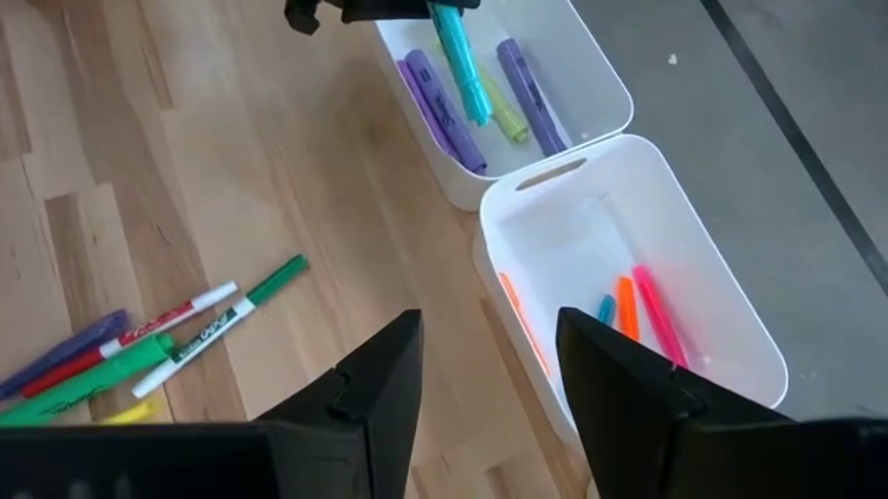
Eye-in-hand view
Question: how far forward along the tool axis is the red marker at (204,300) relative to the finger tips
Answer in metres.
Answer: 0.182

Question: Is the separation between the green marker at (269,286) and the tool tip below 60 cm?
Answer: Yes.

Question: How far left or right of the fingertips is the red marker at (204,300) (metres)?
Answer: left: 0.182

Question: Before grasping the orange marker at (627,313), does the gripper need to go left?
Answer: No.

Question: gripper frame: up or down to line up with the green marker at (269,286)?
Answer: down

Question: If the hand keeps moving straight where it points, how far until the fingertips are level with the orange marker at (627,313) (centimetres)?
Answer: 21.0

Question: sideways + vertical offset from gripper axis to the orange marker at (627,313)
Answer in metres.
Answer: right: 0.125 and down: 0.111

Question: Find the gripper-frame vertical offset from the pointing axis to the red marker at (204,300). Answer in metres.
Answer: down: 0.085

